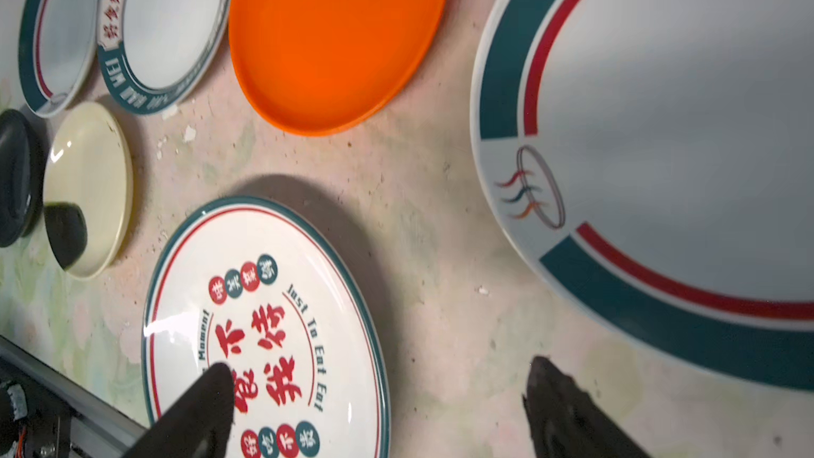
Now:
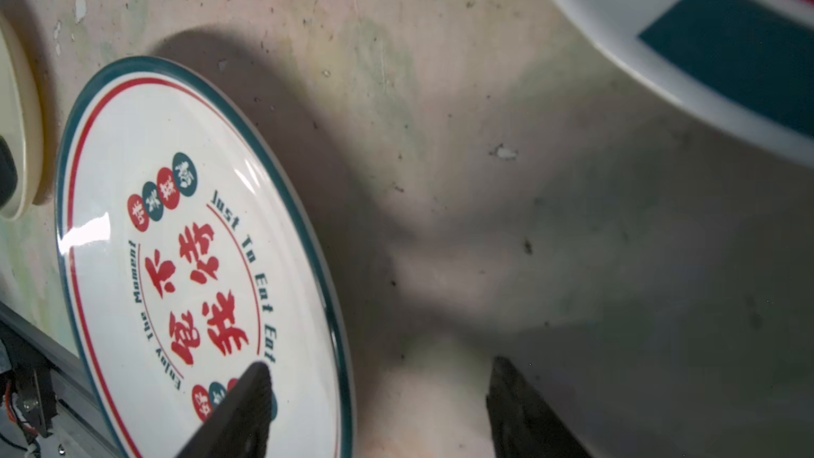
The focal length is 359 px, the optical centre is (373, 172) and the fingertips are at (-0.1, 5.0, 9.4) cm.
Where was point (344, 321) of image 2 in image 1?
[388, 385]
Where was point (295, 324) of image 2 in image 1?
[345, 384]
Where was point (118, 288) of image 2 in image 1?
[186, 347]
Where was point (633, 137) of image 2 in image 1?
[544, 295]
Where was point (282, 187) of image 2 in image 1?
[356, 296]
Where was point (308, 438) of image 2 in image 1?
out of view
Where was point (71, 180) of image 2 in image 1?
[170, 262]
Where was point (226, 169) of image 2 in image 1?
[306, 272]
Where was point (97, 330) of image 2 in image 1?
[162, 380]
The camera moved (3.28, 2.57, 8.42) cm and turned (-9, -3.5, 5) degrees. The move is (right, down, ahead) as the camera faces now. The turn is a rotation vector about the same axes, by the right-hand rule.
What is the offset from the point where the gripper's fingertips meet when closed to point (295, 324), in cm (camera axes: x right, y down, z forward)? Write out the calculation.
Match in image 1: (345, 384)
Lens distortion: small
Corrected for the turn = (345, 384) rotated by (9, 3.5, -5) degrees = (383, 314)
Disparity in x = 383 - 295 = 88 px
Pixels from centre = 383 - 373 = 10 px
Depth = (focal length · move right - pixels from centre · move ahead) / disparity = (359 · 3.28 - 10 · 8.42) / 88 = (1177.52 - 84.2) / 88 = 1093.32 / 88 = 12.4 cm
Right of the camera ≈ -2.7 cm
Down from the camera ≈ 4.9 cm
Offset = (right, down, depth) - fingertips = (-2.7, 4.9, 12.4) - (-0.1, 5.0, 9.4) = (-2.6, -0.1, 3.0) cm
Between the fingers? no
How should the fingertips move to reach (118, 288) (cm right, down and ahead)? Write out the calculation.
Match in image 1: (186, 347)
Lens distortion: small
Corrected for the turn = (186, 347) rotated by (9, 3.5, -5) degrees = (236, 291)
Disparity in x = 236 - 118 = 118 px
Pixels from centre = 236 - 373 = -137 px
Depth = (focal length · move right - pixels from centre · move ahead) / disparity = (359 · 3.28 - (-137) · 8.42) / 118 = (1177.52 - (-1153.54)) / 118 = 2331.06 / 118 = 19.8 cm
Right of the camera ≈ -14.2 cm
Down from the camera ≈ 5.9 cm
Offset = (right, down, depth) - fingertips = (-14.2, 5.9, 19.8) - (-0.1, 5.0, 9.4) = (-14.1, 0.9, 10.4) cm
Between the fingers? no
